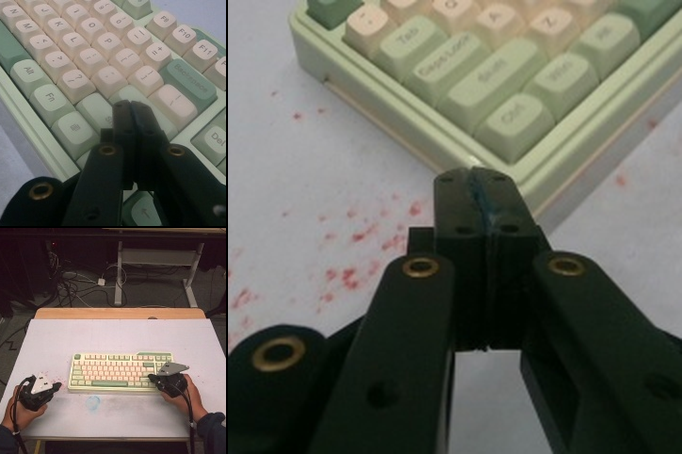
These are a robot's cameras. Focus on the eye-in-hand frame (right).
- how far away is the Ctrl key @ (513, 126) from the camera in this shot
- 0.135 metres
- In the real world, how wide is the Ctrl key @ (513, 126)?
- 0.021 metres
